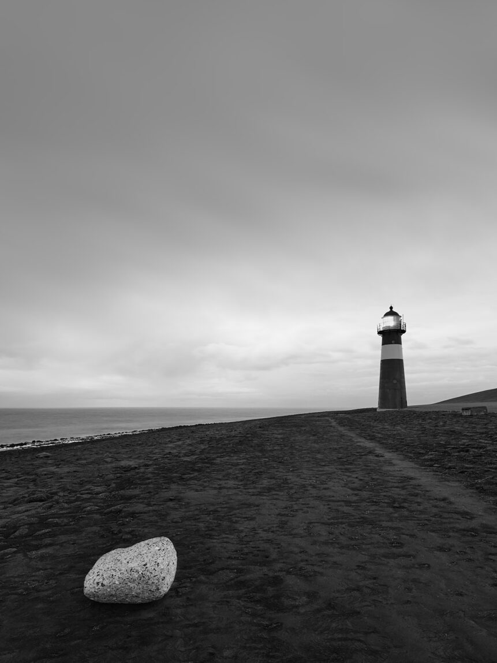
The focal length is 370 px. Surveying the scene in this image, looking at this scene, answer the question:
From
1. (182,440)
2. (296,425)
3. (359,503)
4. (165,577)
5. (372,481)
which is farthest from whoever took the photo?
(296,425)

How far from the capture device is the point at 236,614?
4047 mm

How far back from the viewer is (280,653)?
340 centimetres

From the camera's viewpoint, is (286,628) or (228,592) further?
(228,592)

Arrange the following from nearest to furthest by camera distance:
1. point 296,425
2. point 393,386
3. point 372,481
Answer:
point 372,481
point 296,425
point 393,386

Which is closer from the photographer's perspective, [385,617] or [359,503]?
[385,617]

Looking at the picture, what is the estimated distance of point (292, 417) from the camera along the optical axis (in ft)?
170

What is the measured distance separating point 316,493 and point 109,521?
471 centimetres

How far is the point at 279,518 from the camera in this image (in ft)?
23.8

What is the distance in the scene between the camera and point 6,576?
16.7 feet

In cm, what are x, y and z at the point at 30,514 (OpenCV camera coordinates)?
(-460, 387, 779)

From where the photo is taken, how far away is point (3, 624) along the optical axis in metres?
3.93

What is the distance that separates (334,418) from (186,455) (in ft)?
101

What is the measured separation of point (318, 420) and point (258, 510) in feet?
123

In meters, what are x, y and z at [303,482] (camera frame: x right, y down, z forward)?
(1.54, 4.20, 10.26)

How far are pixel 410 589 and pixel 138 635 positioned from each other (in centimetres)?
316

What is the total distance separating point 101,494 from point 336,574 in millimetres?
6821

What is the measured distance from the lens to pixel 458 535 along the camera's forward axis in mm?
6125

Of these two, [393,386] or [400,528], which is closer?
[400,528]

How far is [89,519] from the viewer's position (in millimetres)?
7395

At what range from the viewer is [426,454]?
14.1 metres

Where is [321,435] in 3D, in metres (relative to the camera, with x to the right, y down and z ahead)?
(4.82, 6.82, 24.27)

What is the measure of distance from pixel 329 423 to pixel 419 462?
24.8 m
